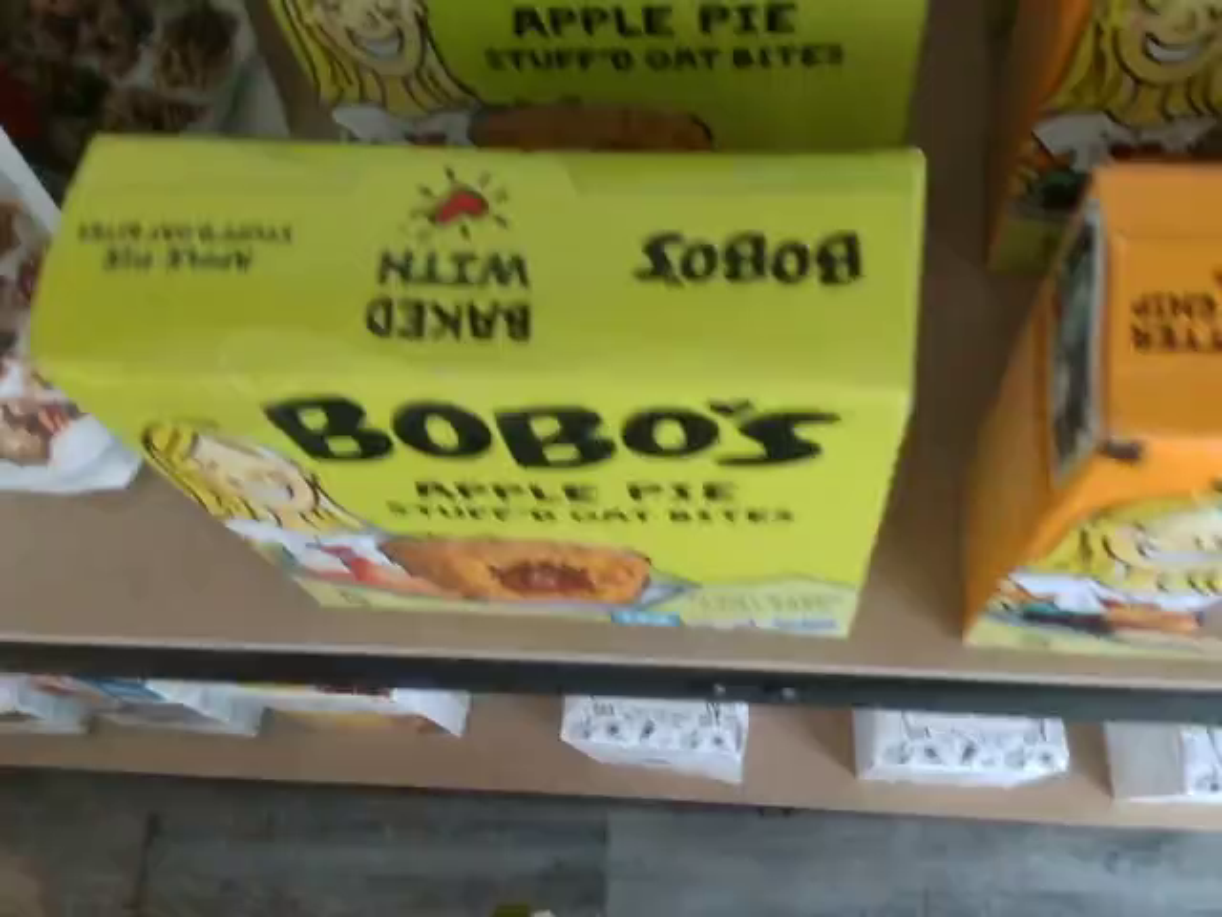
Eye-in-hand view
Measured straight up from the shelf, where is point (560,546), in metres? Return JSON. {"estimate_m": 0.073}
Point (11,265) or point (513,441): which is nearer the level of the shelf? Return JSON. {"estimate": "point (11,265)"}
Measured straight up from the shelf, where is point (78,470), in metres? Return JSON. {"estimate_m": 0.017}
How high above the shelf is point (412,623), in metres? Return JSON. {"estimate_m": 0.000}
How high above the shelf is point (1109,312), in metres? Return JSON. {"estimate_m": 0.151}
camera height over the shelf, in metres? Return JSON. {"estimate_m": 0.327}
